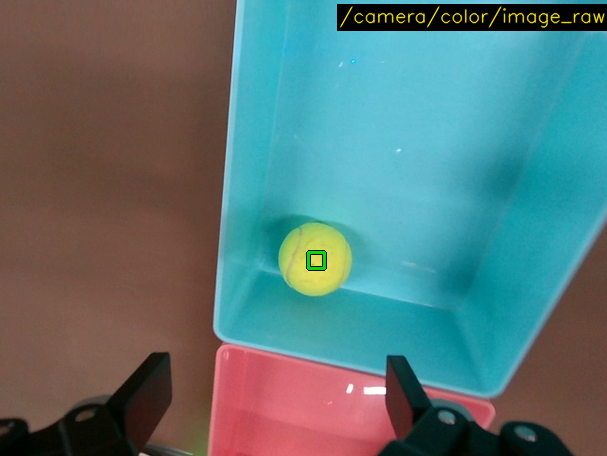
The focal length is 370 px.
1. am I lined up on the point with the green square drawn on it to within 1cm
no
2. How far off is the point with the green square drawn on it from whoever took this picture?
Measured from the camera, the point with the green square drawn on it is 30.8cm away.
